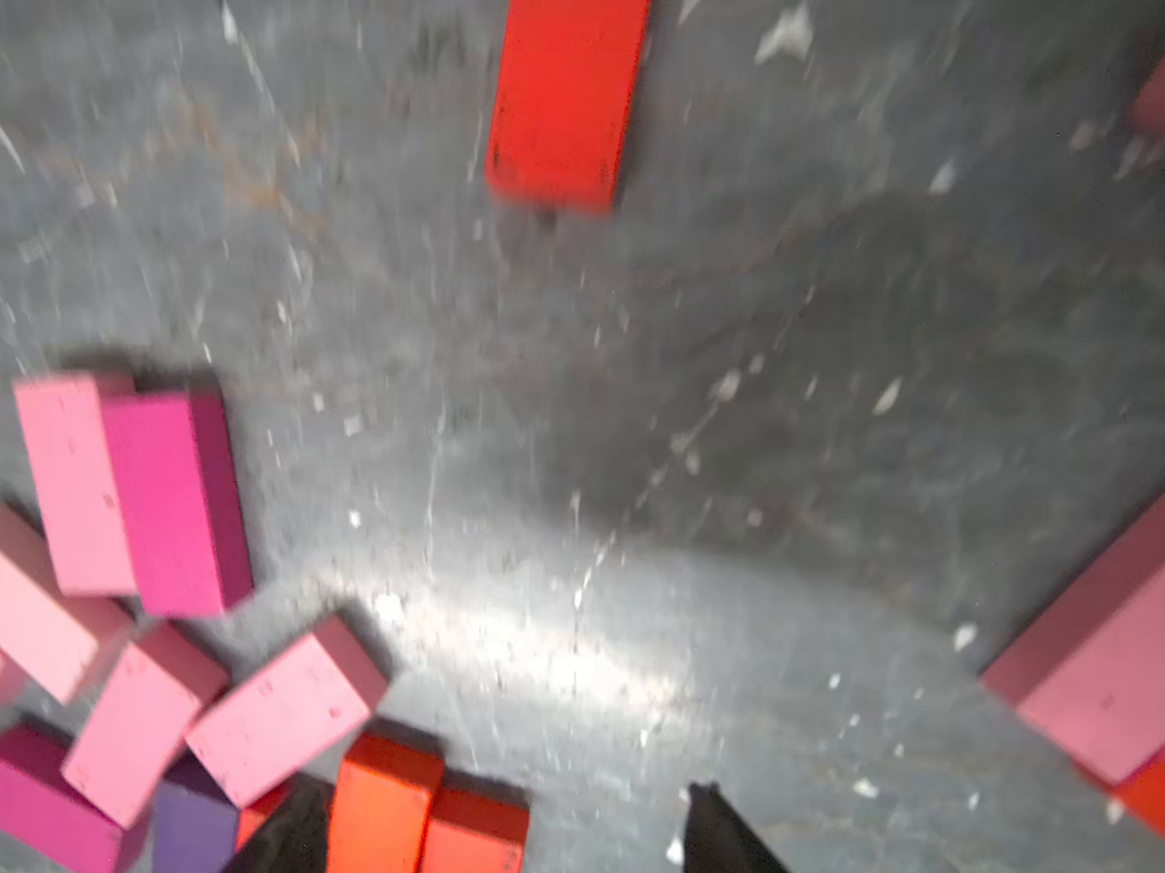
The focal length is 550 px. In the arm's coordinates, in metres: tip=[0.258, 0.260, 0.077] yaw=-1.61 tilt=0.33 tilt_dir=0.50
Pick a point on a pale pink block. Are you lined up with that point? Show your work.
Pale pink block: pixel (1163, 594)
Spot straight below the gripper: (557, 635)
Error right in the picture ≈ 0.135 m
Error up in the picture ≈ 0.025 m
Picture right, in the arm's axes = (cos(yaw), sin(yaw)) = (cos(-1.61), sin(-1.61)) = (-0.039, -0.999)
Picture up, in the arm's axes = (-sin(yaw), cos(yaw)) = (0.999, -0.039)
Move = error right × picture right + error up × picture up = 0.135 × (-0.039, -0.999) + 0.025 × (0.999, -0.039) = (0.020, -0.136) m
Goal = tip + move = (0.258, 0.260) + (0.020, -0.136) = (0.278, 0.124) m
Length of the move = √(0.020² + (-0.136)²) = 0.137 m
Lined up (within 0.02 m)? 0.137 ≥ 0.02, so no
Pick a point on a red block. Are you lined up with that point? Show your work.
Red block: pixel (570, 46)
Spot straight below the gripper: (557, 635)
Error right in the picture ≈ 0.003 m
Error up in the picture ≈ 0.135 m
Picture right, in the arm's axes = (cos(yaw), sin(yaw)) = (cos(-1.61), sin(-1.61)) = (-0.039, -0.999)
Picture up, in the arm's axes = (-sin(yaw), cos(yaw)) = (0.999, -0.039)
Move = error right × picture right + error up × picture up = 0.003 × (-0.039, -0.999) + 0.135 × (0.999, -0.039) = (0.135, -0.008) m
Goal = tip + move = (0.258, 0.260) + (0.135, -0.008) = (0.393, 0.252) m
Length of the move = √(0.135² + (-0.008)²) = 0.135 m
Lined up (within 0.02 m)? 0.135 ≥ 0.02, so no
